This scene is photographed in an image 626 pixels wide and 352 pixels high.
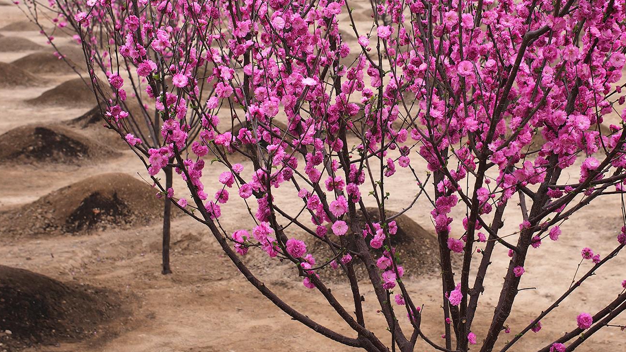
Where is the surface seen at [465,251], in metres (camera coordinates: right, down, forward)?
(0.50, 0.24, 3.02)

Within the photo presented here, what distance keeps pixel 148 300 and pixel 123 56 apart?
3.67 metres

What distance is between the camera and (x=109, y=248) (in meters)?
8.13

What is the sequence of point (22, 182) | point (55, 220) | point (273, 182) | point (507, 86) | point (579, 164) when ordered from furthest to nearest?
point (579, 164) → point (22, 182) → point (55, 220) → point (273, 182) → point (507, 86)

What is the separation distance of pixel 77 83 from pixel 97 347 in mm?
10294

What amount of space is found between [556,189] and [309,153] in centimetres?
85

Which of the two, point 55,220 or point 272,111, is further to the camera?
point 55,220

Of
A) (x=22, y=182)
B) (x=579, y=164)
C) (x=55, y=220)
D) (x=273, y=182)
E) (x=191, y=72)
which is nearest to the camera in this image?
(x=273, y=182)

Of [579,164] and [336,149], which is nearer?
[336,149]

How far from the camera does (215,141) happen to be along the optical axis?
307 centimetres

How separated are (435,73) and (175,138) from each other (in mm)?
926

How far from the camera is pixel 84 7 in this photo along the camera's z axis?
6.84m

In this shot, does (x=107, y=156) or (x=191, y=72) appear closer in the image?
(x=191, y=72)

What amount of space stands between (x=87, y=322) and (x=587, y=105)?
14.5 feet

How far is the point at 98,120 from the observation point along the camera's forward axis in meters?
13.1

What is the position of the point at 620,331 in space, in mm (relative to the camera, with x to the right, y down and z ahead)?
(2128, 1072, 6418)

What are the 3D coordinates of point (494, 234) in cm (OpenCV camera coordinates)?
(59, 19, 297)

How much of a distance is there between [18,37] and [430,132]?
22.6 meters

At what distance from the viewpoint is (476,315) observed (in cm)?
660

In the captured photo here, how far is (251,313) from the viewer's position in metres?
6.79

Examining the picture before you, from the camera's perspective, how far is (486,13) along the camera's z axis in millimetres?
2888

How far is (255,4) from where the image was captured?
10.8ft

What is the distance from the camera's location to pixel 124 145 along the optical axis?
12.1 meters
